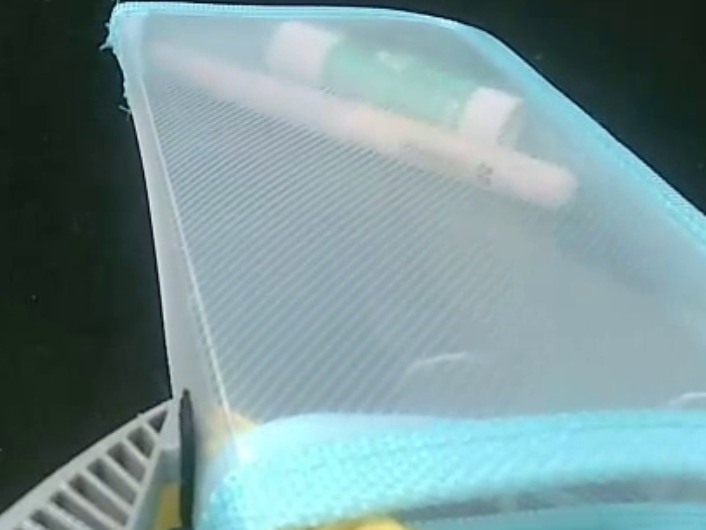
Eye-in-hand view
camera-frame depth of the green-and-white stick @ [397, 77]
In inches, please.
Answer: 10.5 in
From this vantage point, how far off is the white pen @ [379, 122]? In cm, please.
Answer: 25.9 cm
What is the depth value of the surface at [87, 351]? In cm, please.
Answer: 24.2 cm
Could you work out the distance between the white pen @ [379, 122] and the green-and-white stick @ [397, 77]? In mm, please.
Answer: 19 mm
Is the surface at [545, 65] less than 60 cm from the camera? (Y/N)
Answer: Y
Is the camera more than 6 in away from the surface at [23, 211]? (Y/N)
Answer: Y
